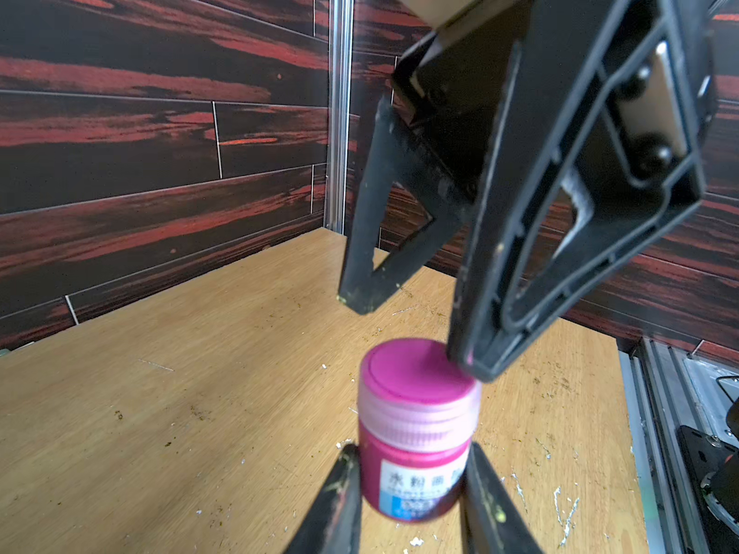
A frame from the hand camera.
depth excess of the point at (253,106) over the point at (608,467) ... 231 mm
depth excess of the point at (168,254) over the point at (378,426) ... 454 mm
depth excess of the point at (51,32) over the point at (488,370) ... 275 mm
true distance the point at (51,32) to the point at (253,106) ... 241 mm
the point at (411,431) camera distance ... 70 mm
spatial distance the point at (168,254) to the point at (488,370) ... 568 mm
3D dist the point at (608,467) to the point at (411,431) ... 406 mm
